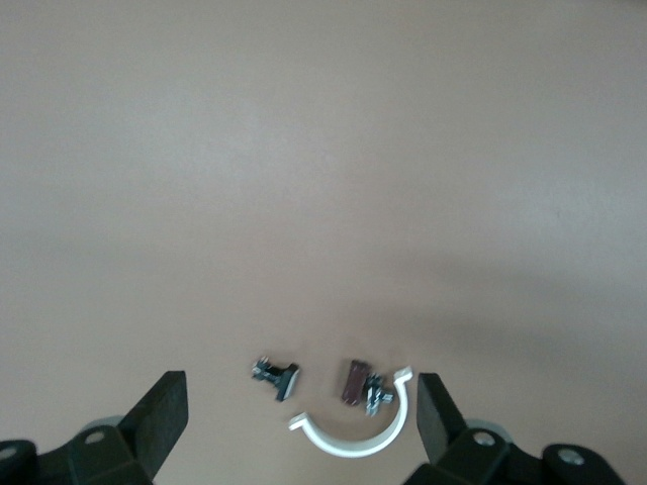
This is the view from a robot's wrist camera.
What's the depth to pixel [97, 340]? Answer: Depth: 608 mm.
Who's closer to the camera, pixel [124, 460] or pixel [293, 448]? Answer: Closer: pixel [124, 460]
From where this photo was taken, how far away is pixel [165, 53]? Answer: About 554 mm from the camera.
how far apart pixel [308, 359] and pixel [240, 191] Answer: Just about 270 mm.
What is the depth value of pixel [240, 191]? Answer: Roughly 569 mm from the viewpoint.
Estimate how far from the lens pixel [198, 378] is. Answer: It's roughly 605 mm from the lens.
